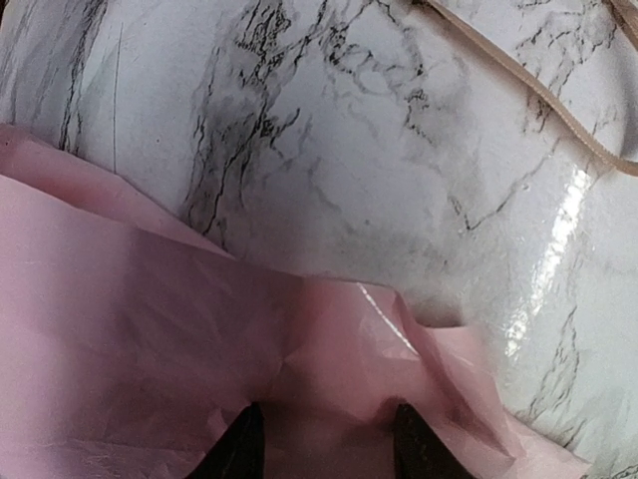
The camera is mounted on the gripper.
(1) Turning the photo upside down by spinning it 180 degrees, on which side would the pink paper at pixel [141, 336] appear, right or left?
Solution: Right
(2) If someone blew on the tan ribbon at pixel [483, 44] from the side facing the middle of the photo, which way would it drift in the image, right or left?
Solution: Right
